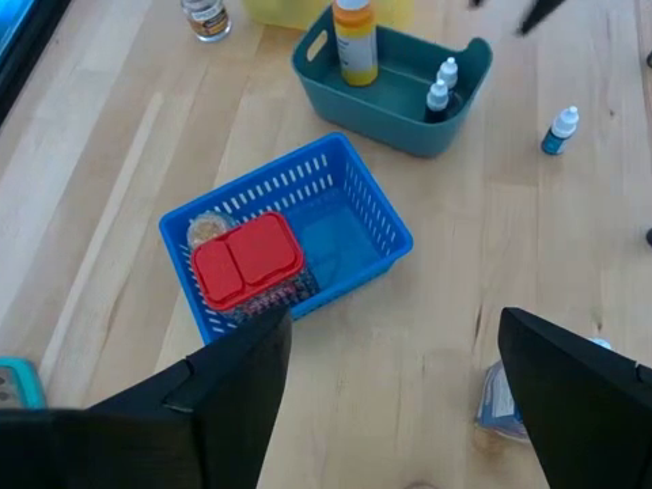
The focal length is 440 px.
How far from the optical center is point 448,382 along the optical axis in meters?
0.31

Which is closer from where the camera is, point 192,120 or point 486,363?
point 486,363

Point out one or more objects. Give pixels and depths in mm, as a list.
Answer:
- red box [245,258]: 275 mm
- blue basket [370,223]: 346 mm

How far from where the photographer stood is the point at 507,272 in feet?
1.10

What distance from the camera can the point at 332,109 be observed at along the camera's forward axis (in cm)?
38.7

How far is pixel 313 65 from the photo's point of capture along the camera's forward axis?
1.338 feet

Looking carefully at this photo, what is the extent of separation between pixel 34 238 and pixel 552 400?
44.3cm

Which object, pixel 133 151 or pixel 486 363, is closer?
pixel 486 363

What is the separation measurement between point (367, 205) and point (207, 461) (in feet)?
0.94

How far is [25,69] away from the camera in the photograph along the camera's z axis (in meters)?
0.48

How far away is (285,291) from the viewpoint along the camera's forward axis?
288 mm

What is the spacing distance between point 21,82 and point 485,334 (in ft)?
1.72

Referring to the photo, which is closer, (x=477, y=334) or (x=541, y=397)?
(x=541, y=397)

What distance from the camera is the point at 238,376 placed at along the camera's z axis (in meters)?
0.07

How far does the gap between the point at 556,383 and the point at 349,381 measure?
254mm

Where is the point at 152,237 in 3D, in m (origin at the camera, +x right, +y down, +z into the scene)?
(-0.149, -0.006, 0.389)

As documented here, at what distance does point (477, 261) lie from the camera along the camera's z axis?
13.45 inches

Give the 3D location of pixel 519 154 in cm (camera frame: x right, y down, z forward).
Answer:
(17.0, -7.9, 37.5)
